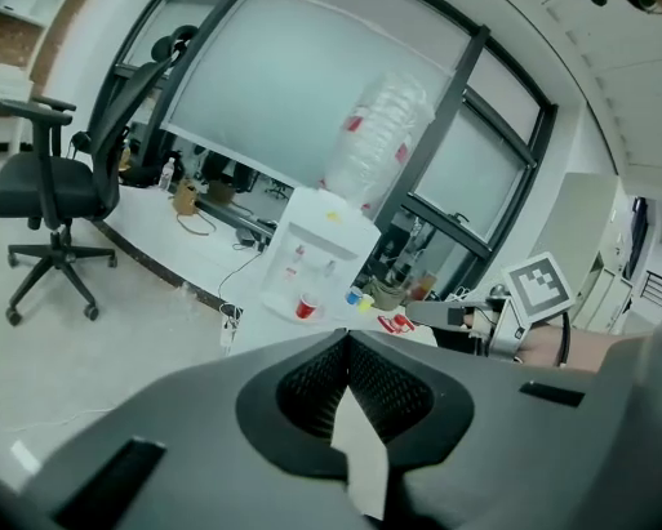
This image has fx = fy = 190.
Which of the two, the cup seen at (x=307, y=308) or the point at (x=445, y=342), is further from the camera? Answer in a sentence.

The cup seen at (x=307, y=308), it's more distant.

Compare the depth of the point at (x=194, y=139) and the point at (x=399, y=274). Which is farther? Answer in a sentence.

The point at (x=399, y=274) sits farther back.

Figure out whether the point at (x=505, y=221) or the point at (x=263, y=332) is nearer the camera. Answer in a sentence.

Pretty sure it's the point at (x=263, y=332).

What's the depth to the point at (x=421, y=166)? (in meters) Answer in a sentence.

The camera is 1.025m from the point at (x=421, y=166).

How far away does the point at (x=168, y=176) sit from the point where this was shot? (in meters) Tell me briefly.

Approximately 1.016m.

Find the real distance, not the image one, between the cup seen at (x=307, y=308) and the point at (x=399, y=274). (in meters) Tell me briefly.

Estimated: 1.102m.

